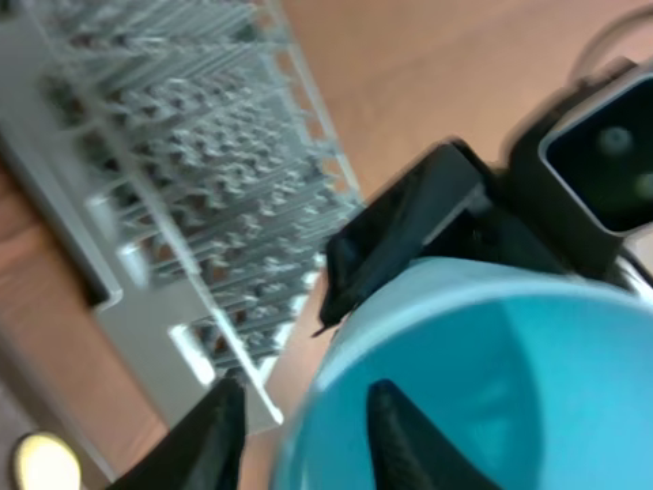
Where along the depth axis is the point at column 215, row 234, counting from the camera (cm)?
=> Maybe 49.3 centimeters.
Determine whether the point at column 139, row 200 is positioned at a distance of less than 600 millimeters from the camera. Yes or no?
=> Yes.
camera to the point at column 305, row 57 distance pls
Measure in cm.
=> 77.9 centimeters or so.
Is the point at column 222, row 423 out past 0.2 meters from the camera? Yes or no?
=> No.
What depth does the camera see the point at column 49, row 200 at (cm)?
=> 29.7 centimeters from the camera.
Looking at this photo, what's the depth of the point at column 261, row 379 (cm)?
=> Close to 37.9 centimeters.
